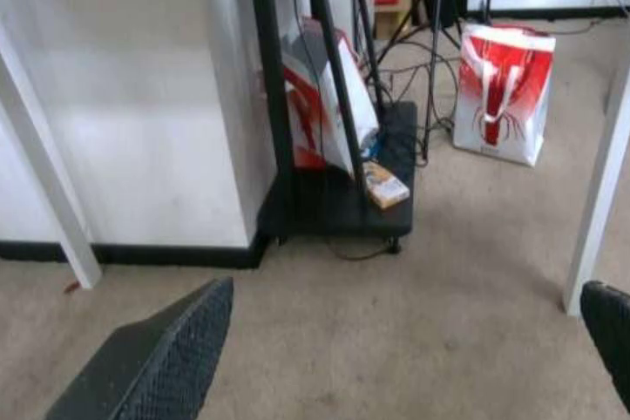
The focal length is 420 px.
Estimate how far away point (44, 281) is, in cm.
110.6
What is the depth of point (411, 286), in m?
1.042
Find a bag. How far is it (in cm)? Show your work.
Pixel: (505, 59)
Edge pixels: (459, 88), (547, 98)
Apparent size = √((547 - 459)² + (98 - 88)²) = 89 px
Physical size ≈ 27.9 cm
Distance from the camera = focal length · physical size / apparent size = 420 · 27.9 / 89 = 131.7 cm
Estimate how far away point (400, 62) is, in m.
2.067
